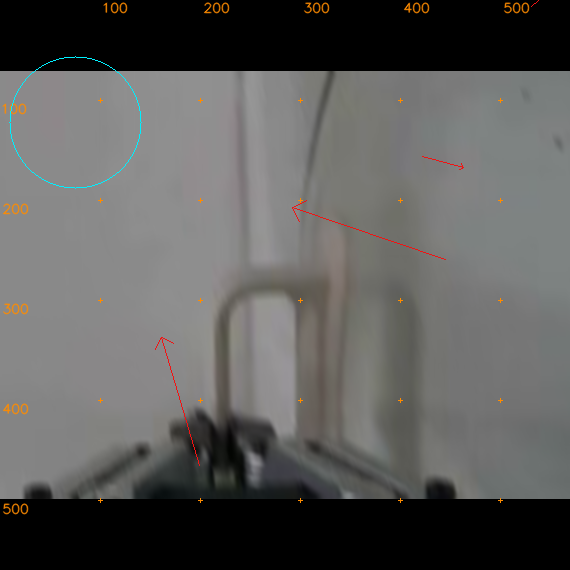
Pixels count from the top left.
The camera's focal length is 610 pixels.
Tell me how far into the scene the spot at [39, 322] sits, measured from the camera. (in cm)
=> 58.4
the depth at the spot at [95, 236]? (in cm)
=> 57.8
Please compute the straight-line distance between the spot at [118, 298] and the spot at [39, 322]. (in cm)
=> 8.4
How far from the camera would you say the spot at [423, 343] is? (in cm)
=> 22.8
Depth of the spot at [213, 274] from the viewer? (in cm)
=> 61.1
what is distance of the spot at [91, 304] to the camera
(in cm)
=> 59.1
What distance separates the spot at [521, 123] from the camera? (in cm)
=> 16.8
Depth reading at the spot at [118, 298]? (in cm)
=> 59.6
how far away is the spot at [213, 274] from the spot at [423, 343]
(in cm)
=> 40.3
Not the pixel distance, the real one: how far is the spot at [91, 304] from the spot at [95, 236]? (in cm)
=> 6.9
